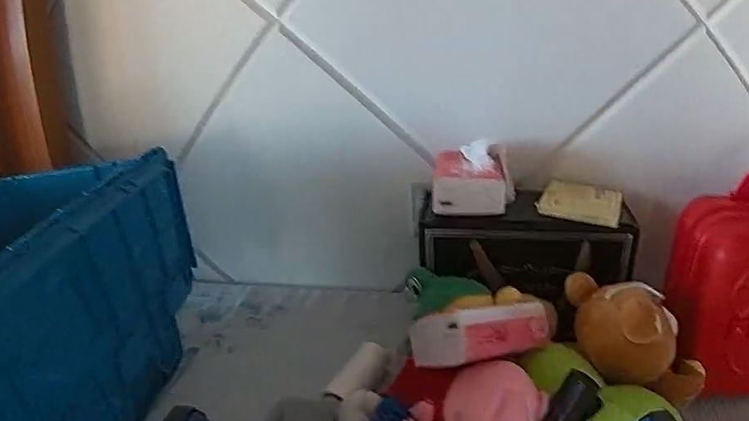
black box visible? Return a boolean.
True
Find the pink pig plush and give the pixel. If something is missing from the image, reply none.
(x=494, y=409)
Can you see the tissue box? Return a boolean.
True
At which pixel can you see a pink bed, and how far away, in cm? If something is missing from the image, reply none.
none
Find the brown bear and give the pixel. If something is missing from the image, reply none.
(x=630, y=335)
